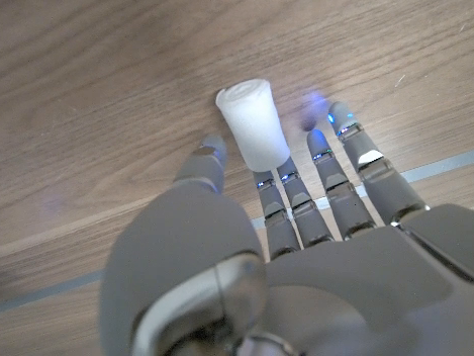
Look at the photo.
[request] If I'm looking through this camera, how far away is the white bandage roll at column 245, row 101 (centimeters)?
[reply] Somewhere near 13.0 centimeters.
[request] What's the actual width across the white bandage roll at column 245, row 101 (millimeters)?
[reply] 31 millimeters
